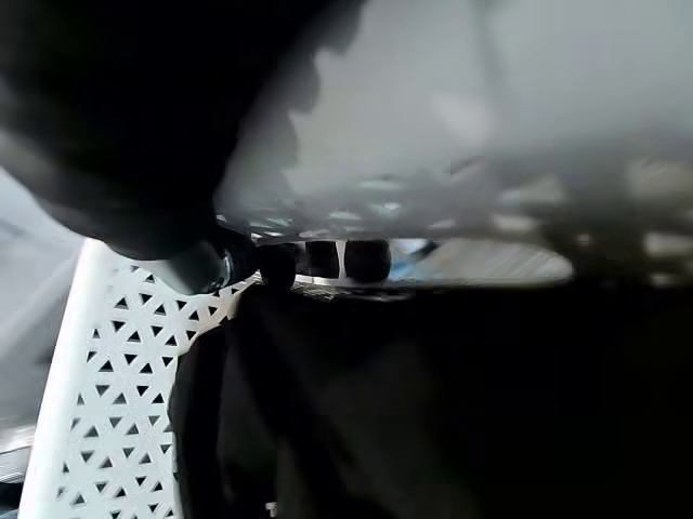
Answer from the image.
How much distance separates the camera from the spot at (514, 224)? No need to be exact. The depth is 7 cm.
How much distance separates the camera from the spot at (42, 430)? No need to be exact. The depth is 13 cm.
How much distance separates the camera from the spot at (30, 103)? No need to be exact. The depth is 5 cm.
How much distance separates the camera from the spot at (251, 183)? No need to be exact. The depth is 8 cm.
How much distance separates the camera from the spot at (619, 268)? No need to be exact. The depth is 7 cm.
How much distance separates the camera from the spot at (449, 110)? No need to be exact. The depth is 5 cm.
